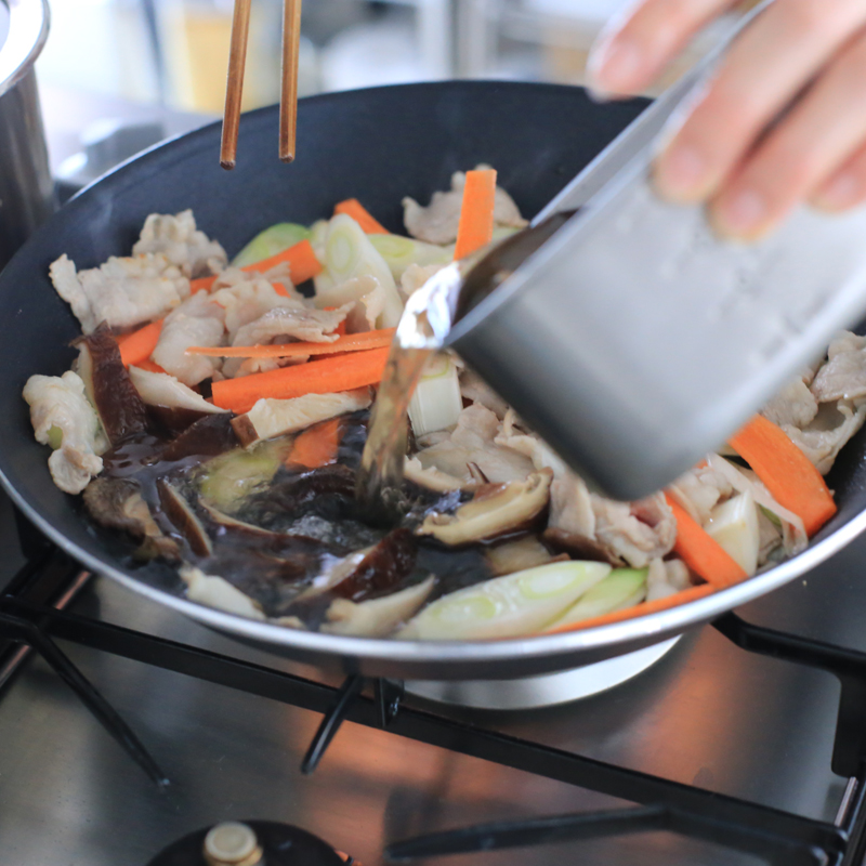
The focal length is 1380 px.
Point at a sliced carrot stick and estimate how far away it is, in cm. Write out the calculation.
Location: (299, 348)
Edge pixels: (188, 354), (392, 339)
Size in pixels = sqrt((392 - 188)^2 + (354 - 339)^2) = 205 px
Physical size: about 6.0 cm
Depth = focal length * physical size / size in pixels = 1380 * 6.0 / 205 = 40.4 cm
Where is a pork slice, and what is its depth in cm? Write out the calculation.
Location: (120, 290)
Edge pixels: (57, 291), (188, 288)
Size in pixels = sqrt((188 - 57)^2 + (291 - 288)^2) = 131 px
Physical size: about 4.0 cm
Depth = focal length * physical size / size in pixels = 1380 * 4.0 / 131 = 42.1 cm
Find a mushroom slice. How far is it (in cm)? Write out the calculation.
Location: (296, 414)
Edge pixels: (235, 429), (369, 395)
Size in pixels = sqrt((369 - 235)^2 + (429 - 395)^2) = 138 px
Physical size: about 3.9 cm
Depth = focal length * physical size / size in pixels = 1380 * 3.9 / 138 = 39.0 cm
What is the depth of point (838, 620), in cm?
37.8
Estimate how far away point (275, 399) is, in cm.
39.3
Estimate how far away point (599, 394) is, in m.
0.273
